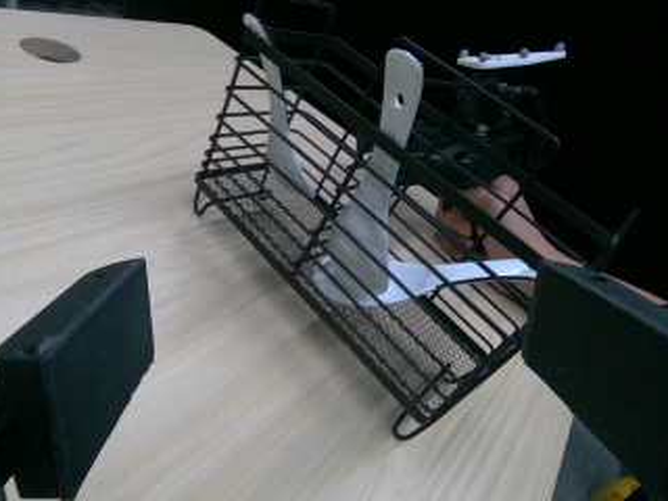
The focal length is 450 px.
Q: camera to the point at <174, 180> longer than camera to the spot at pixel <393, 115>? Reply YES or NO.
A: YES
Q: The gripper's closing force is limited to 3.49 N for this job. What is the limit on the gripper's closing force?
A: The closing force is limited to 3.49 N.
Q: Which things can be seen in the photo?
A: There is a black wire rack holding white utensils, a wooden-looking table, a person's hand and dark gripper jaws.
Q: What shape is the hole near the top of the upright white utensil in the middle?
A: Small and round
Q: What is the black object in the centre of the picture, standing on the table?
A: It is a wire rack with a mesh bottom.
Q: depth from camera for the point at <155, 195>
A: Somewhere near 0.305 meters.
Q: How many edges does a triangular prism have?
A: A triangular prism has nine edges.
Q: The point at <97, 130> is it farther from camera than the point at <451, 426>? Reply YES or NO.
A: YES
